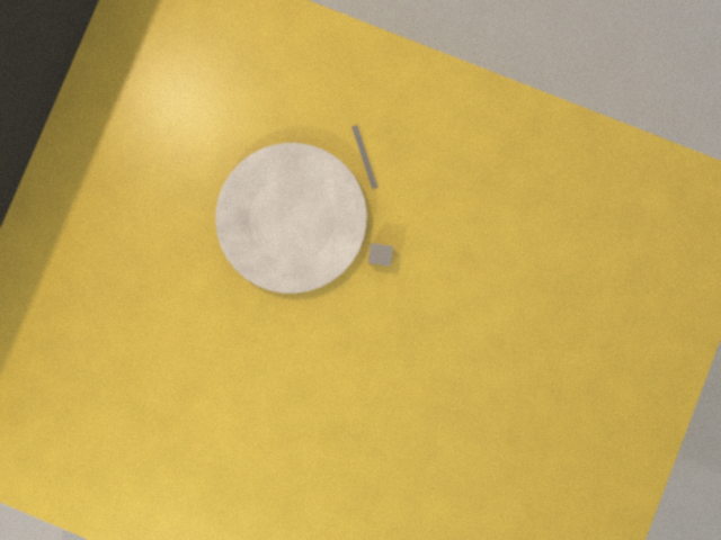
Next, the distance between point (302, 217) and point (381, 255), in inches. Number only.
6
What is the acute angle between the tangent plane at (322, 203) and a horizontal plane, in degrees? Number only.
0
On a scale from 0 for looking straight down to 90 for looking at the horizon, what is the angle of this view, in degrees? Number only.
3
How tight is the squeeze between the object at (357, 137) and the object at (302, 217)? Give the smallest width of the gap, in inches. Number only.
1
